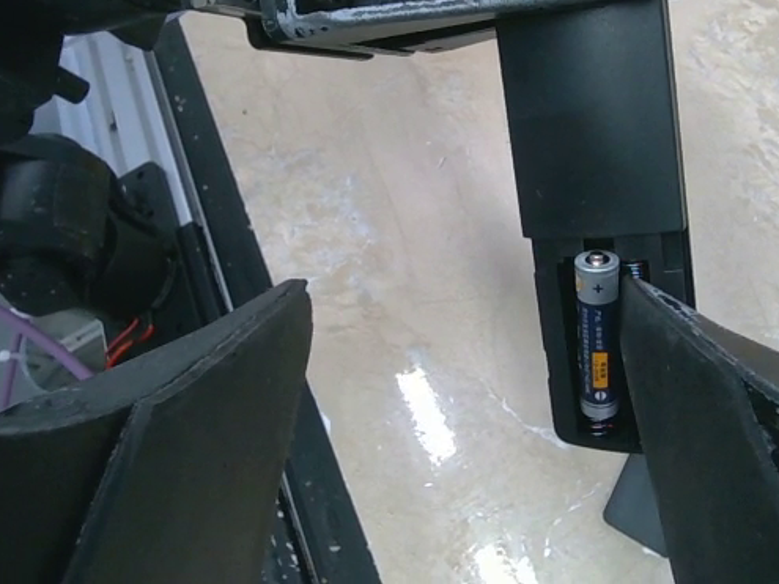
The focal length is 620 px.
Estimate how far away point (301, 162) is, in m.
0.460
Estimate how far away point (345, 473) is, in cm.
35.9
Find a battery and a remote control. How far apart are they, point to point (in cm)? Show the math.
Battery: at (595, 342), depth ≈ 14.0 cm
Remote control: at (595, 145), depth ≈ 13.6 cm
Gap across the image ≈ 4.4 cm
Depth gap = 14.0 − 13.6 = 0.4 cm
Distance = √(gap across the image² + depth gap²) = √(4.4² + 0.4²) = 4.4 cm
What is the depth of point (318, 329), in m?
0.401
